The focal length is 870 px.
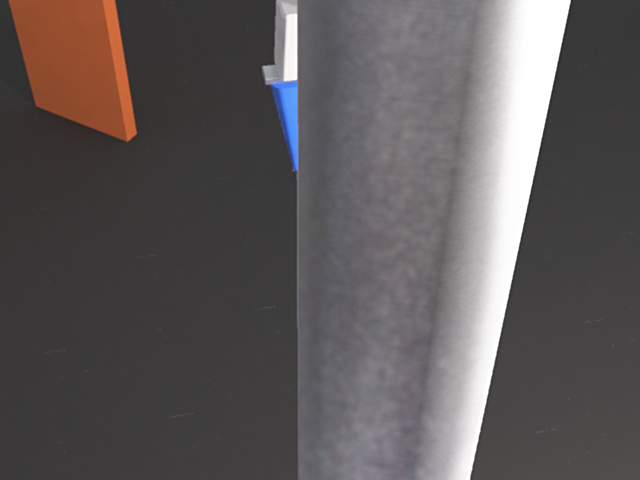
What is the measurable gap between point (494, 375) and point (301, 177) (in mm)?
1494

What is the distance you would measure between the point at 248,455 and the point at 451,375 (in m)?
1.324

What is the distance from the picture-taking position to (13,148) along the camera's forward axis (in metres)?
2.147

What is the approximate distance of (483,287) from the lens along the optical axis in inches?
10.24

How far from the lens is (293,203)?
79.63 inches

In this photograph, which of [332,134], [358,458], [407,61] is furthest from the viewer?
[358,458]

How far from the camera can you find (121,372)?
65.79 inches

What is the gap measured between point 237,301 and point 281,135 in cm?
56.5

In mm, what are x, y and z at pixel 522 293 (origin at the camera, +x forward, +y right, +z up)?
(1836, 429, -113)

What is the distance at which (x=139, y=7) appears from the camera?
8.648 ft

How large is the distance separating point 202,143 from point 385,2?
2.009 m

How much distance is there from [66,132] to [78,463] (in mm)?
966

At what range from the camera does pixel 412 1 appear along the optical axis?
0.196 metres

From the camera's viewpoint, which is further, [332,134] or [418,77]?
[332,134]

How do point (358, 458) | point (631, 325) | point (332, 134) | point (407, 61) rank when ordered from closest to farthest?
point (407, 61)
point (332, 134)
point (358, 458)
point (631, 325)

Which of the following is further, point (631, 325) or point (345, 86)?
point (631, 325)

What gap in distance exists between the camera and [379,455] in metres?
0.303

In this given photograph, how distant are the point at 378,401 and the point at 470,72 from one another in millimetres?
123

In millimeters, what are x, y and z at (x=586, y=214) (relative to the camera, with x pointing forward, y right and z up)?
(2015, 619, 59)

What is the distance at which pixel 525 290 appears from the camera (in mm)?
1842

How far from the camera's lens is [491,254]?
253 mm

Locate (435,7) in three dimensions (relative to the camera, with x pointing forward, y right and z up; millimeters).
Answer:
(196, 26, 53)
